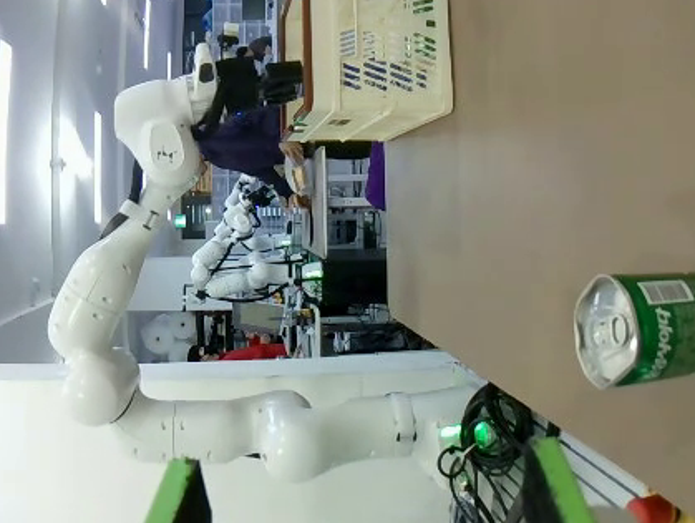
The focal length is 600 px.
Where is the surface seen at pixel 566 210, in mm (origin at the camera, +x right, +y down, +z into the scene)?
(230, -54, 605)

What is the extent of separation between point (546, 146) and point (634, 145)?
17.7 centimetres

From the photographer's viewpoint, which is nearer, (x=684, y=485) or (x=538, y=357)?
(x=684, y=485)

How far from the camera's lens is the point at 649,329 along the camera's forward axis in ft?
0.835

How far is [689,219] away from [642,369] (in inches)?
7.90

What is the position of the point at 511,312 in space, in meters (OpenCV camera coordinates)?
(0.213, 0.065, 0.761)

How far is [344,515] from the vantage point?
55.15 inches

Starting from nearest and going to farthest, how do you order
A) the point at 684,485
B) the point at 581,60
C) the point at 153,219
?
the point at 684,485 < the point at 581,60 < the point at 153,219

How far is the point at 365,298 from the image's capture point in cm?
297.9

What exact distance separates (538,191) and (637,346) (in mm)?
445

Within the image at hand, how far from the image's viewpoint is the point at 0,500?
4.428ft

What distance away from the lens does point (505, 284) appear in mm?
782

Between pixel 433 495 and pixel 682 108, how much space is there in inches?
48.95

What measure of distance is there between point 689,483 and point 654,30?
1.159 feet

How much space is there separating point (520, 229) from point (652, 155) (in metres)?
0.296

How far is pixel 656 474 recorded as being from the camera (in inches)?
17.12

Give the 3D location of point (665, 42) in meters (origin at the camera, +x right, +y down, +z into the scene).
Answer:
(0.251, -0.171, 0.409)

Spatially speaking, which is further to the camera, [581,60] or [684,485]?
[581,60]

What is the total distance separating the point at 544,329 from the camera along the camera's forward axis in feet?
2.184

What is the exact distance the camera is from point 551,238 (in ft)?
2.124

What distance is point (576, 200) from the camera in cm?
58.1

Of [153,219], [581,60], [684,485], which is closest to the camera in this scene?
[684,485]

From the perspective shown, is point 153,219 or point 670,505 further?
point 153,219
